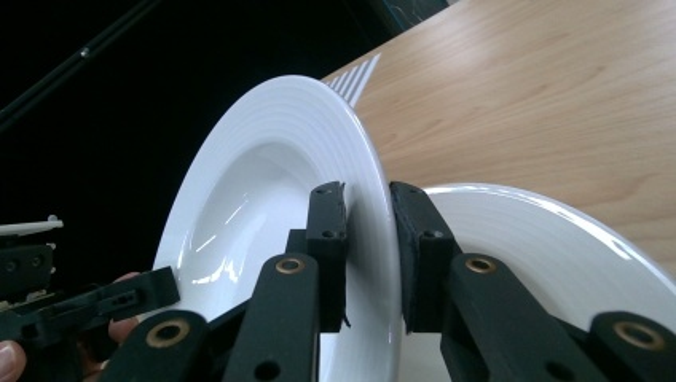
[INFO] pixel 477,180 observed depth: 23.4 cm
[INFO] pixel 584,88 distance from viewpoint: 22.3 cm
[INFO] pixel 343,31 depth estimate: 135.9 cm
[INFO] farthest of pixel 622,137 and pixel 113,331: pixel 113,331
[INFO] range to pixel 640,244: 15.0 cm
